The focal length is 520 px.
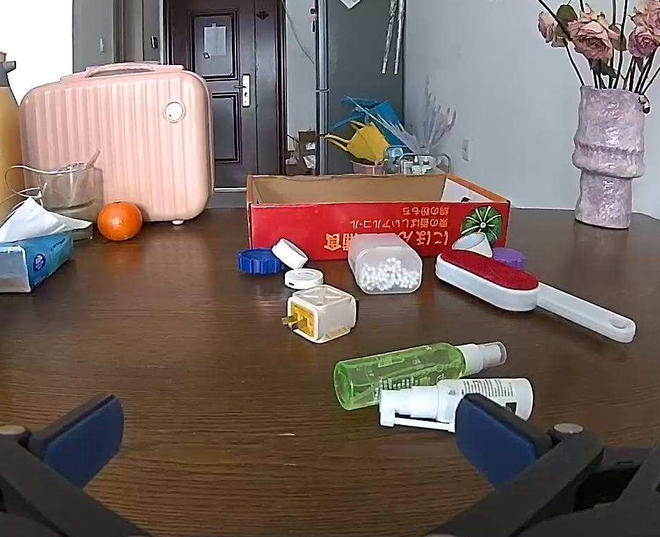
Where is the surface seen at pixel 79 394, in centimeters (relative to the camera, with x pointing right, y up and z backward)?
(-17.7, -9.0, -33.5)

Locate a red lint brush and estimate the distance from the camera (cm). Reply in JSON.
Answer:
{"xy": [524, 290], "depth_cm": 47.4}

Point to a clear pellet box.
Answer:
[385, 263]

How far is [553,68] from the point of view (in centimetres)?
137.6

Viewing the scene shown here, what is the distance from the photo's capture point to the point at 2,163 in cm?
71.6

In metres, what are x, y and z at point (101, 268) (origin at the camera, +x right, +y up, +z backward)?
(-0.276, 0.001, -0.591)

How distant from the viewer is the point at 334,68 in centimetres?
320.3

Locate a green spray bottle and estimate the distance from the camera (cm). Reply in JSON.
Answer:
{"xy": [416, 372], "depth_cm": 33.6}

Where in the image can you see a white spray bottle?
(455,398)

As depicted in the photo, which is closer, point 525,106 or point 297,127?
point 525,106

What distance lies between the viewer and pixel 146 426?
307 millimetres

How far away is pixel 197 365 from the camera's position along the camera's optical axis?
0.386m

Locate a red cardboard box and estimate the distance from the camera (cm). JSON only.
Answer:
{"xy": [378, 222], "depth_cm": 62.0}

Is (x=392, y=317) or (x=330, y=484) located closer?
(x=330, y=484)

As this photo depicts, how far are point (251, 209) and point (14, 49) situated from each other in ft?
9.339

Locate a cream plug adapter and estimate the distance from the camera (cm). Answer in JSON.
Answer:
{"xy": [322, 316], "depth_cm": 41.9}

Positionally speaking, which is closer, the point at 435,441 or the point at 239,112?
the point at 435,441

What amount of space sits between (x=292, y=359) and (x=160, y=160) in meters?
0.473

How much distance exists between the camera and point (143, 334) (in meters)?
0.433

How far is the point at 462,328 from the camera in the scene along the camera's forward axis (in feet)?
1.489

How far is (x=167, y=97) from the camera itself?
0.715 metres

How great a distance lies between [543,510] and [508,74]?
1.866 m

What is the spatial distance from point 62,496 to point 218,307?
17.04 inches
